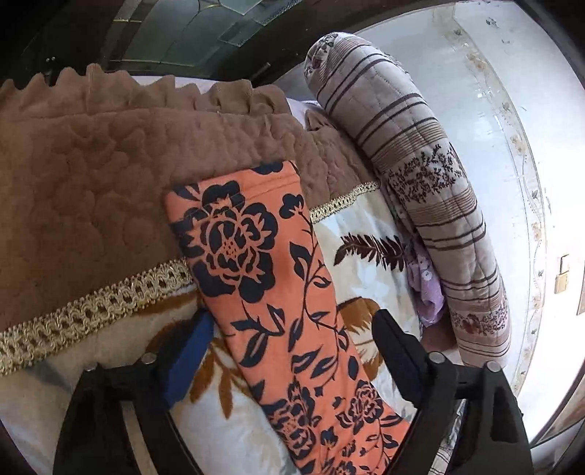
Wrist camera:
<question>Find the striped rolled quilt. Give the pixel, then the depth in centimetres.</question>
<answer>(431,175), 24 centimetres</answer>
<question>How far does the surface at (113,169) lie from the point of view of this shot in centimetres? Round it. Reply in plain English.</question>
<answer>Somewhere near 8 centimetres.</answer>
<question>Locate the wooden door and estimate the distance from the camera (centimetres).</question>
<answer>I can't tell, because I don't see any wooden door.</answer>
